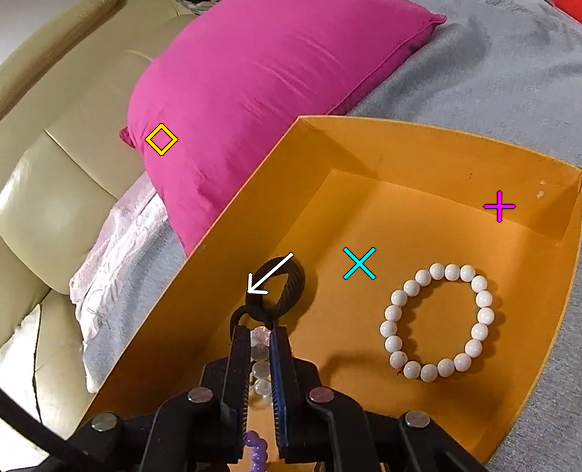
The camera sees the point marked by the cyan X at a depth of 0.201 metres.
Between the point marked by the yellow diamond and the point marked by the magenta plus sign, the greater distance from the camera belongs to the point marked by the yellow diamond.
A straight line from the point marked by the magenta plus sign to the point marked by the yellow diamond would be 0.305 metres long.
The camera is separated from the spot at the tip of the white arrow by 0.222 metres.
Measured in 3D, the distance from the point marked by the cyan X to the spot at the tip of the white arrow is 0.081 metres.
